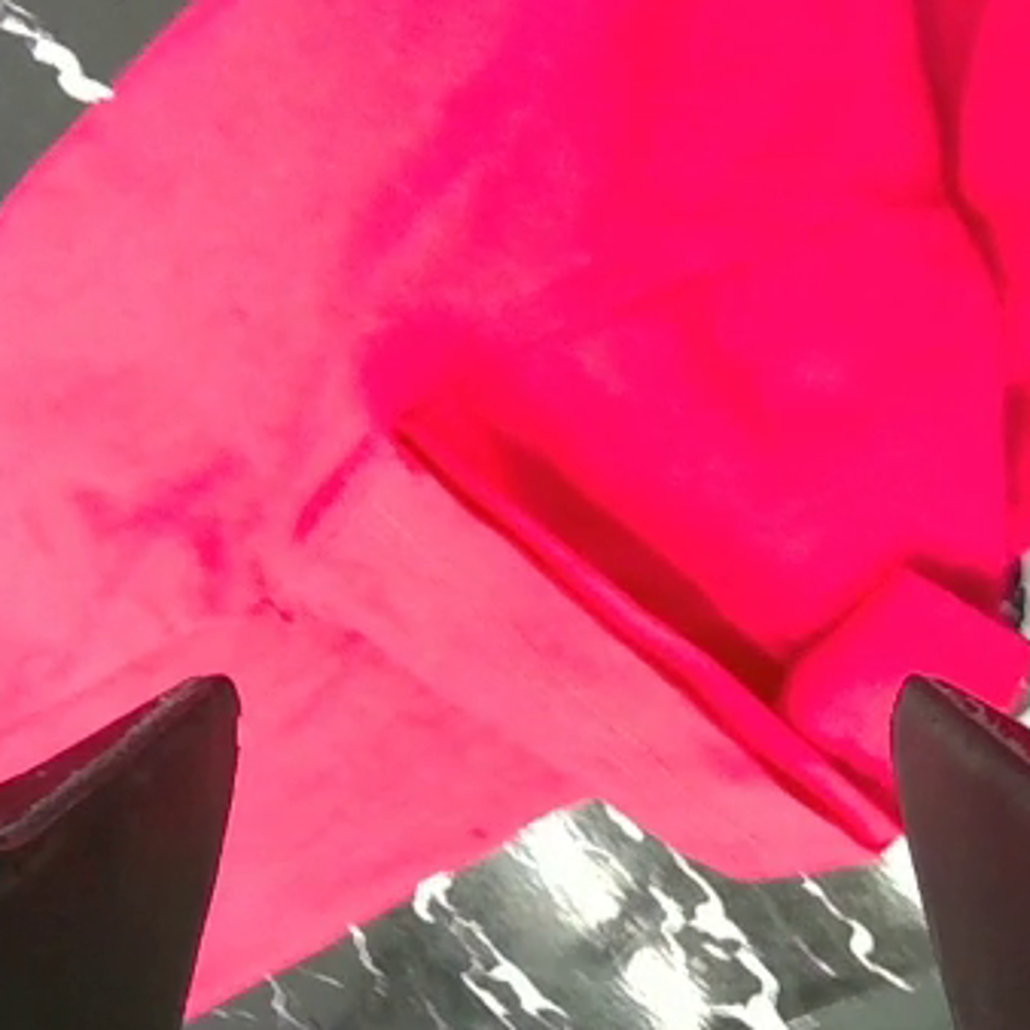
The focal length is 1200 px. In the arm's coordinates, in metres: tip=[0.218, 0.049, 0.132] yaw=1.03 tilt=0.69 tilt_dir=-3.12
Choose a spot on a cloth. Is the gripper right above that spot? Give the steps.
Cloth: pixel (559, 345)
Where the gripper would land: (774, 506)
Gap right in the picture ~ -0.047 m
Gap up in the picture ~ 0.030 m
Picture right, in the arm's axes = (cos(yaw), sin(yaw)) = (cos(1.03), sin(1.03)) = (0.515, 0.857)
Picture up, in the arm's axes = (-sin(yaw), cos(yaw)) = (-0.857, 0.515)
Move = gap right * picture right + gap up * picture up = -0.047 * (0.515, 0.857) + 0.030 * (-0.857, 0.515) = (-0.050, -0.025) m
New position = tip + move = (0.218, 0.049) + (-0.050, -0.025) = (0.168, 0.024) m
Length of the move = sqrt((-0.050)**2 + (-0.025)**2) = 0.056 m
Lined up (within 0.02 m)? 0.056 >= 0.02, so no
